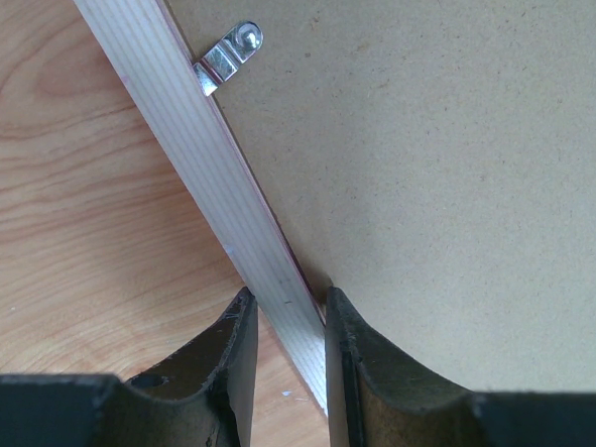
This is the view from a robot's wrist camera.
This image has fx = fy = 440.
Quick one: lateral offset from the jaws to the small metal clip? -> 1.4 centimeters left.
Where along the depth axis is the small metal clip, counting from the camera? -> 10.9 centimeters.
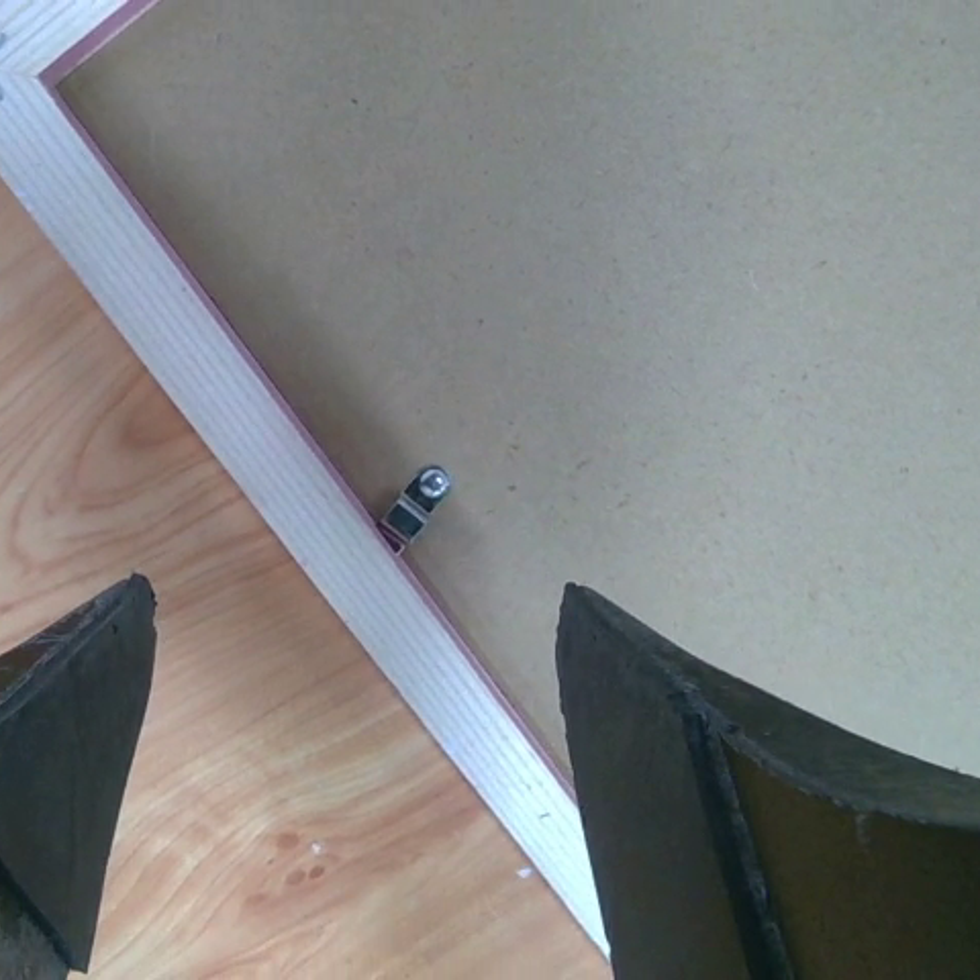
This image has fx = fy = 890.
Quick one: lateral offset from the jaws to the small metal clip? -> 0.9 centimeters right.
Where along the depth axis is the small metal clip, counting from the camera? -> 18.1 centimeters.
